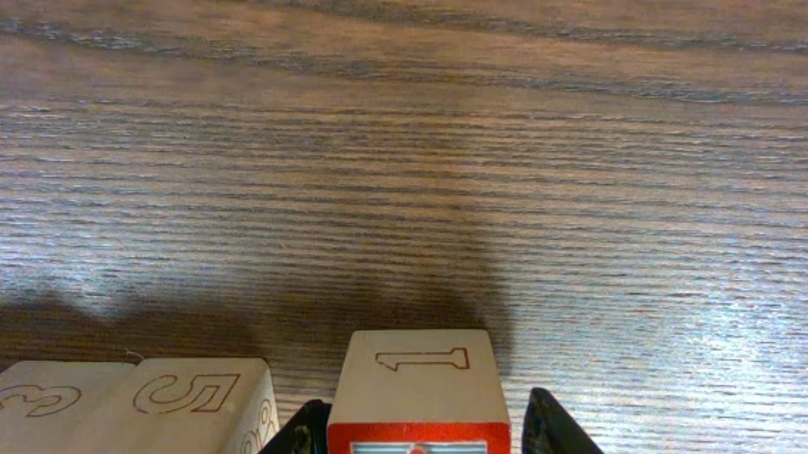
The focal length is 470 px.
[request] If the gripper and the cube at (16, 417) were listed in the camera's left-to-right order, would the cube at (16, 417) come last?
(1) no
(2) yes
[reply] 1
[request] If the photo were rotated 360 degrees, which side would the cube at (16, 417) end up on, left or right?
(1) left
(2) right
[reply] 1
